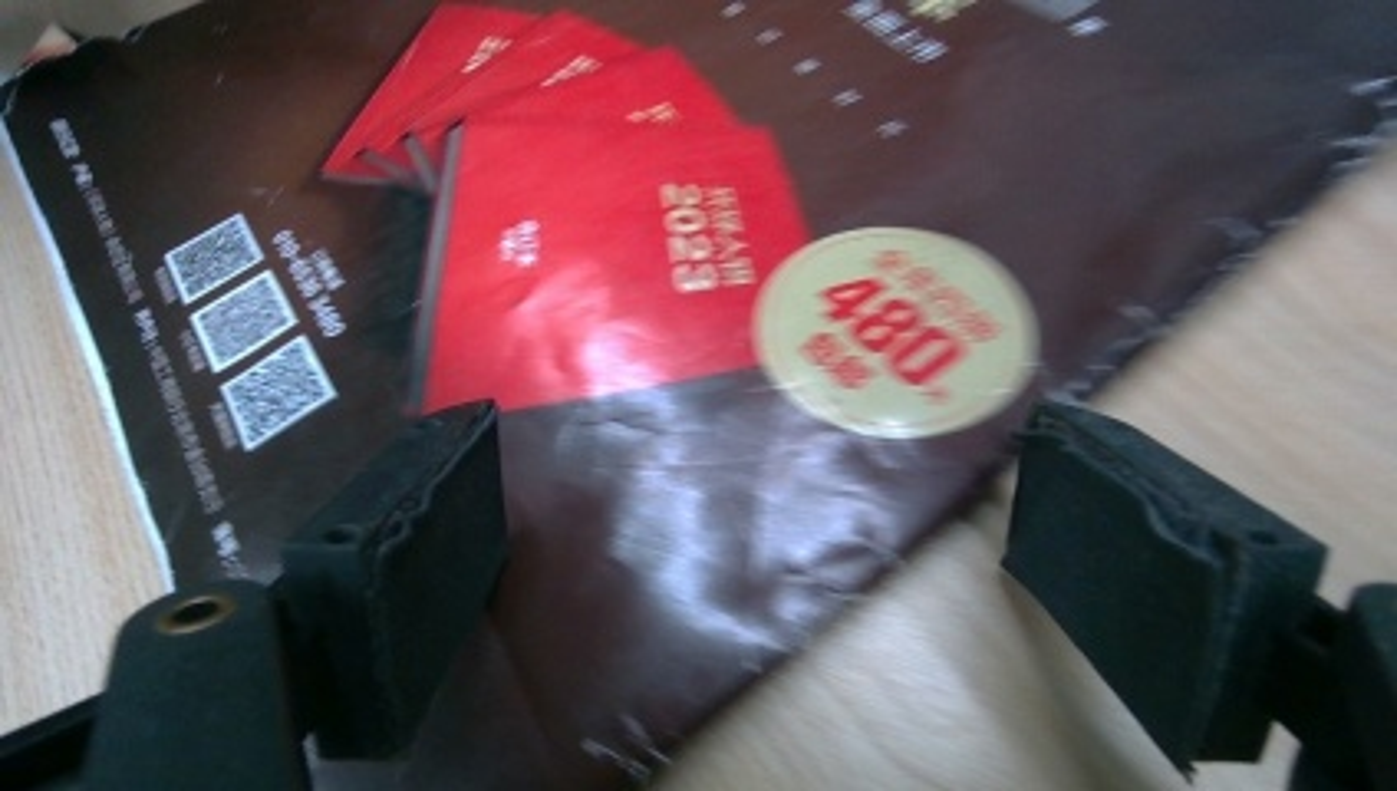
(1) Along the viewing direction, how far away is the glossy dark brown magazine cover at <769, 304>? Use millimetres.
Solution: About 120 mm
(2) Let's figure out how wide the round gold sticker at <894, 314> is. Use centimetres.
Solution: About 4.4 cm
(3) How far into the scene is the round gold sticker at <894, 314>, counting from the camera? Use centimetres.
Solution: About 11.7 cm
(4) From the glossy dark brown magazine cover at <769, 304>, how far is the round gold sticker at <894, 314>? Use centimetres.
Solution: About 2.1 cm
